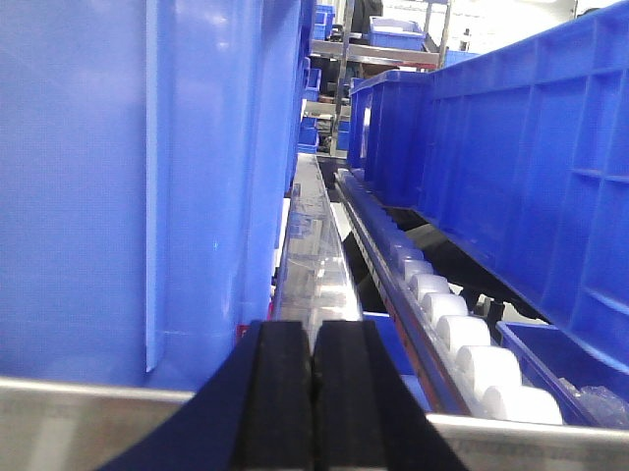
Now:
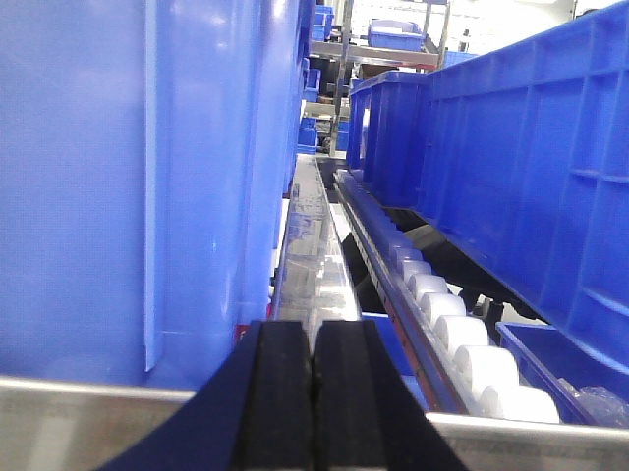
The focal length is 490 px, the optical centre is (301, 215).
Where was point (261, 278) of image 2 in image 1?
[263, 277]
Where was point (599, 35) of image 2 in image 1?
[601, 34]
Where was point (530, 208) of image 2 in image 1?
[532, 208]
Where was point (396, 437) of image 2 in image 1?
on the gripper
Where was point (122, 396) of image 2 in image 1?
[123, 398]
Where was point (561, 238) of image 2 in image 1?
[563, 238]
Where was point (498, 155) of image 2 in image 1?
[500, 155]
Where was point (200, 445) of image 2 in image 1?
on the gripper
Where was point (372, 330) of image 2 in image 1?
on the gripper
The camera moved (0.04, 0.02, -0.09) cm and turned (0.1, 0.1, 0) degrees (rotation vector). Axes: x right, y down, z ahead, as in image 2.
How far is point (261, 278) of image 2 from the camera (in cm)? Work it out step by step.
In image 1: (263, 277)
Lens distortion: small
Corrected for the turn = (263, 277) rotated by (-0.1, -0.1, 0) degrees = (262, 278)
Shift in x = 262 − 261 = 1 px, too small to triangulate
Estimated depth ≈ 25.9 cm
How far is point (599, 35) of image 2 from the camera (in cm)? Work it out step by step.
In image 1: (601, 34)
Lens distortion: small
Corrected for the turn = (601, 34) rotated by (-0.1, -0.1, 0) degrees = (600, 35)
Shift in x = 600 − 599 = 1 px, too small to triangulate
Estimated depth ≈ 23.0 cm
